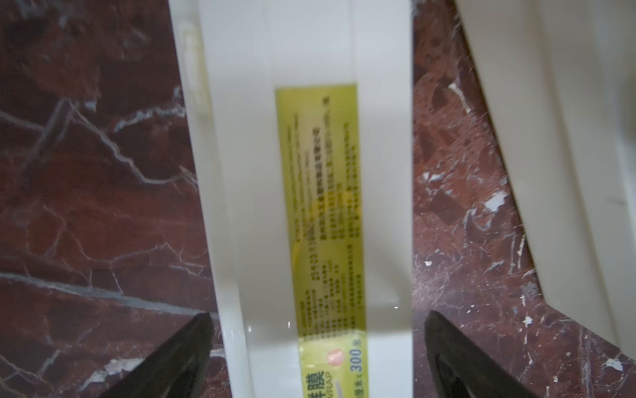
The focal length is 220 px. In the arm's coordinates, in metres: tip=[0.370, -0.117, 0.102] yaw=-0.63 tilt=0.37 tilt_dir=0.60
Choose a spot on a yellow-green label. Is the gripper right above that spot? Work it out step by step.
Yellow-green label: at (316, 111)
Spot straight below the gripper: (317, 323)
Gap right in the image ≈ 0.000 m
Gap up in the image ≈ 0.080 m
Image right, in the arm's axes = (cos(yaw), sin(yaw)) = (cos(-0.63), sin(-0.63)) = (0.808, -0.589)
Image up, in the arm's axes = (-sin(yaw), cos(yaw)) = (0.589, 0.808)
Move = gap right × image right + gap up × image up = 0.000 × (0.808, -0.589) + 0.080 × (0.589, 0.808) = (0.047, 0.065) m
Target = tip + move = (0.370, -0.117) + (0.047, 0.065) = (0.417, -0.052) m
Length of the move = √(0.047² + 0.065²) = 0.080 m
Lined up (within 0.02 m)? 0.080 ≥ 0.02, so no
